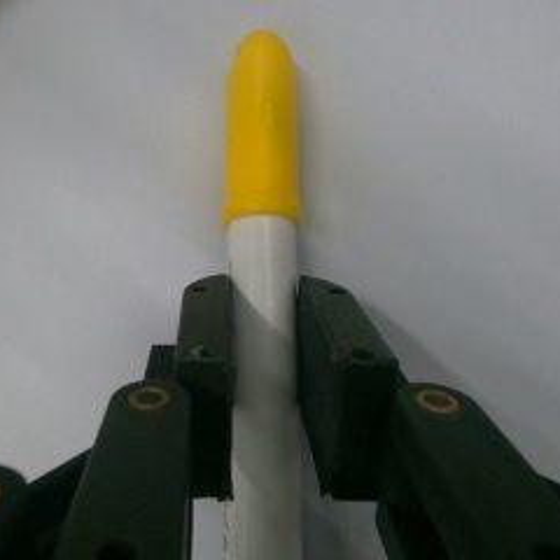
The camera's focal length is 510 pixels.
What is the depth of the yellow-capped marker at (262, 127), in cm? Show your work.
Actual size: about 1.3 cm
Endpoints: (227, 127), (295, 127)
Size in pixels = 295 - 227 = 68 px
Distance from the camera = focal length * actual size / size in pixels = 510 * 1.3 / 68 = 9.8 cm
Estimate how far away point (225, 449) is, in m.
0.075
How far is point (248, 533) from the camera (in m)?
0.083
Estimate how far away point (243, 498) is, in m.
0.084
